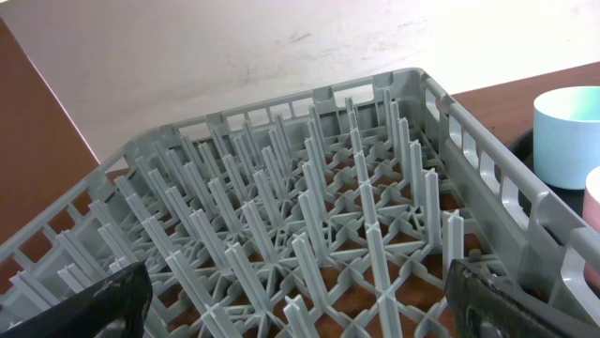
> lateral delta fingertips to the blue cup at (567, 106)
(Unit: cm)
right by 27.9 cm
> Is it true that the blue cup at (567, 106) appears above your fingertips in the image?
yes
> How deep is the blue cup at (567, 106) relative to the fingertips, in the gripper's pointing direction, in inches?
9.5 in
